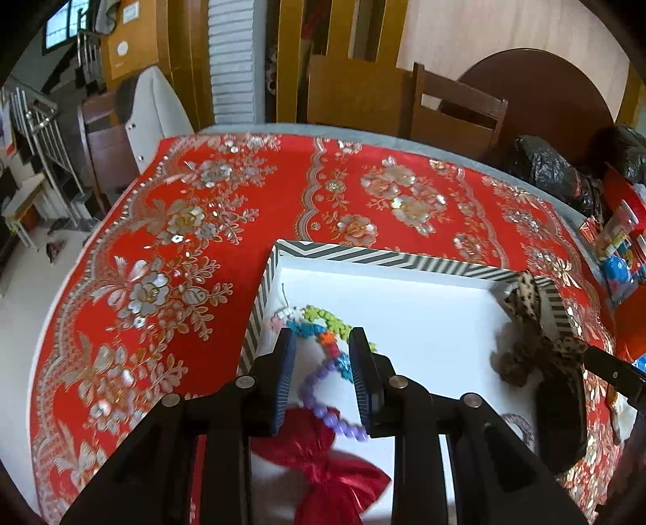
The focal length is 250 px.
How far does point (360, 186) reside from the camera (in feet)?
1.055

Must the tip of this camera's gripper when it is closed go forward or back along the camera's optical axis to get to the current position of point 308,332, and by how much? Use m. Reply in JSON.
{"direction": "forward", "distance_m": 0.056}

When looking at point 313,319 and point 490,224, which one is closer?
point 313,319

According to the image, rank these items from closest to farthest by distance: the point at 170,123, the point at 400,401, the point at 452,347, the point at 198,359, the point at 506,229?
the point at 400,401, the point at 198,359, the point at 452,347, the point at 506,229, the point at 170,123

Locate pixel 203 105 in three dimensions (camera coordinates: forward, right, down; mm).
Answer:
(759, -491, -677)

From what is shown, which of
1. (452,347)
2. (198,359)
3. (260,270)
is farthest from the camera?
(260,270)

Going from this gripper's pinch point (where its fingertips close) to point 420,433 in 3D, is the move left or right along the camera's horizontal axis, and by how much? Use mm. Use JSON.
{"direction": "right", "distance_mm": 26}

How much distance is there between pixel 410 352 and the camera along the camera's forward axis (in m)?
0.187

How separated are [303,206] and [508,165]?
787 millimetres

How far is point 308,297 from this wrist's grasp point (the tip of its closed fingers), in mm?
82

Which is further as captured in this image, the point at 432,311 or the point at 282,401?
the point at 432,311

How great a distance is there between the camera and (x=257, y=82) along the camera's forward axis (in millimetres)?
755

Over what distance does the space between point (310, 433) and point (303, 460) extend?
0.019 m

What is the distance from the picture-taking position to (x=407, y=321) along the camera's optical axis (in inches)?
8.03

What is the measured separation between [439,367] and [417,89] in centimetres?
80.2

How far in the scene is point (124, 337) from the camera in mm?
168

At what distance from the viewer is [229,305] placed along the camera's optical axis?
0.202 m

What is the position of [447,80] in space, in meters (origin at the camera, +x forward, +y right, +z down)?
(0.552, 0.403, -0.621)

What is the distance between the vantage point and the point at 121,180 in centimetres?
64.6

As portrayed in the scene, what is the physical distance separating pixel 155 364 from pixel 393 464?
20.0 cm

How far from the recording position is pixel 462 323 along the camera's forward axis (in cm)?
20.6

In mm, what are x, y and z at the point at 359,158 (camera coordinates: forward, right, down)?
(369, 59, -182)

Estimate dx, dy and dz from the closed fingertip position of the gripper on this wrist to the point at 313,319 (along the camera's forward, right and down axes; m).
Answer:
(0.062, -0.008, 0.003)

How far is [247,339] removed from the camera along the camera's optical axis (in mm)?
149

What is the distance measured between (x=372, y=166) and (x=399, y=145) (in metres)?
0.131

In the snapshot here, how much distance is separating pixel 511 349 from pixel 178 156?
1.814 ft

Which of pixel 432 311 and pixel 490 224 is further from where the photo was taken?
pixel 490 224
